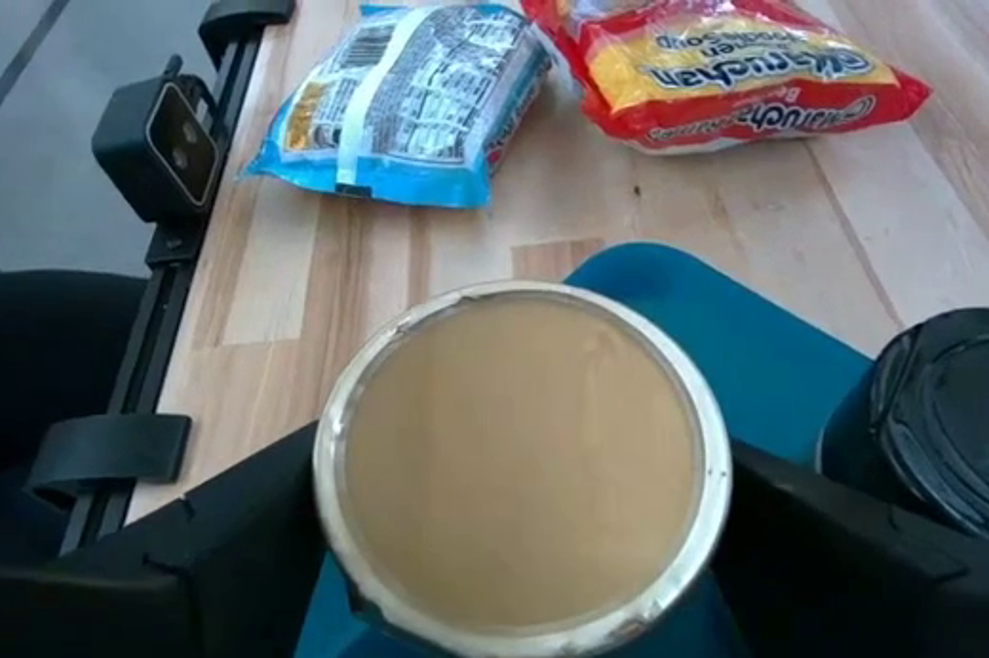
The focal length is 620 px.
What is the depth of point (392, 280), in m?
0.258
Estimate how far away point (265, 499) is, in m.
0.076
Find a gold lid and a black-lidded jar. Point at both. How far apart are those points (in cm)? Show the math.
Gold lid: at (525, 457), depth ≈ 8.5 cm
Black-lidded jar: at (972, 428), depth ≈ 8.7 cm
Difference in the image plane ≈ 6.4 cm
Depth difference = 8.7 − 8.5 = 0.2 cm
Total distance = √(difference in the image plane² + depth difference²) = √(6.4² + 0.2²) = 6.4 cm
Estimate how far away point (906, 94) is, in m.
0.245
